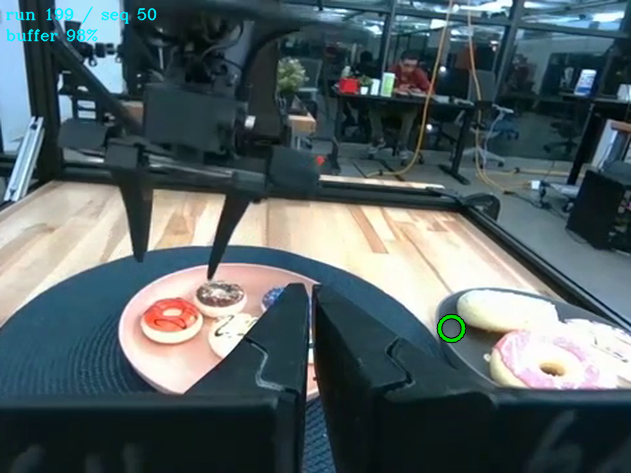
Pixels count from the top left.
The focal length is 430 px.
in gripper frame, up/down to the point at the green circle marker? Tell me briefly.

16.7 cm down.

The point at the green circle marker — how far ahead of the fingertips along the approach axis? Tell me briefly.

The point at the green circle marker: 24.9 cm.

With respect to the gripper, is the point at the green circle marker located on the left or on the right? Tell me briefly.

right

